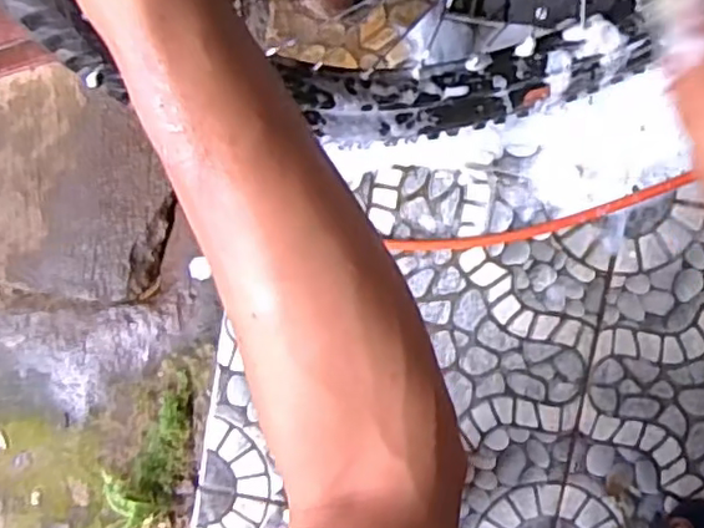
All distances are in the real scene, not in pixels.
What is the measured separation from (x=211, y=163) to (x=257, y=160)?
16 millimetres

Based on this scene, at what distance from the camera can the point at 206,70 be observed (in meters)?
0.242

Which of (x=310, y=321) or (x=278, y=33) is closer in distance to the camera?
(x=310, y=321)

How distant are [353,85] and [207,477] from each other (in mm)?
449

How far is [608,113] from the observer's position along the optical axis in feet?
2.426

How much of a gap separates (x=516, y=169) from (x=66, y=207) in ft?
1.654

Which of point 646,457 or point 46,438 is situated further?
point 46,438

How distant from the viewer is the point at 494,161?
2.487 feet

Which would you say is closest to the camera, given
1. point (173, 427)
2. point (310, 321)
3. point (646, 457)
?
point (310, 321)

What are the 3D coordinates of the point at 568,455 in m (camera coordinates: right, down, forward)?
(0.235, 0.207, 0.741)

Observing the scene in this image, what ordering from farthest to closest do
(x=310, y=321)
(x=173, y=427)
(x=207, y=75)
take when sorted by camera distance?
(x=173, y=427), (x=310, y=321), (x=207, y=75)

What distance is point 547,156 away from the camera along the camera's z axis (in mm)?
752

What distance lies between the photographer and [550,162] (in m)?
0.752

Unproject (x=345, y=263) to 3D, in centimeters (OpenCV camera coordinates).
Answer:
(-0.2, 0.1, 27.3)

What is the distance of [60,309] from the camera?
840 mm

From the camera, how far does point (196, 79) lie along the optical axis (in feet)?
0.797

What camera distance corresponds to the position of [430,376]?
30.1 cm

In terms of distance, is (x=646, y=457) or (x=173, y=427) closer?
(x=646, y=457)

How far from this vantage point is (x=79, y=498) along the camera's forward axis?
32.74 inches

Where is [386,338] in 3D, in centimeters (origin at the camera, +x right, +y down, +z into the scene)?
(1.4, 3.0, 28.3)

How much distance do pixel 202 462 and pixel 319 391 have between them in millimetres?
554

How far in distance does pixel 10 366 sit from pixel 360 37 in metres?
0.541

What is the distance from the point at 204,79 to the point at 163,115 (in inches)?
0.75
